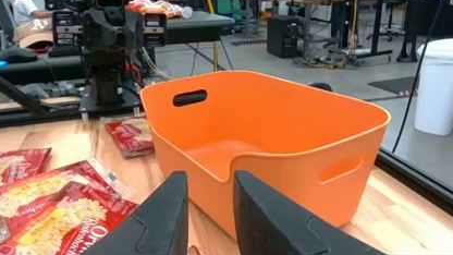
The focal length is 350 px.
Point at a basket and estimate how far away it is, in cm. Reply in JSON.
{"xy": [249, 121], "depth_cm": 53.5}
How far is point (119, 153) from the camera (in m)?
0.564
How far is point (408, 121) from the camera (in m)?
2.630
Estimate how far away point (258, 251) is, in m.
0.084
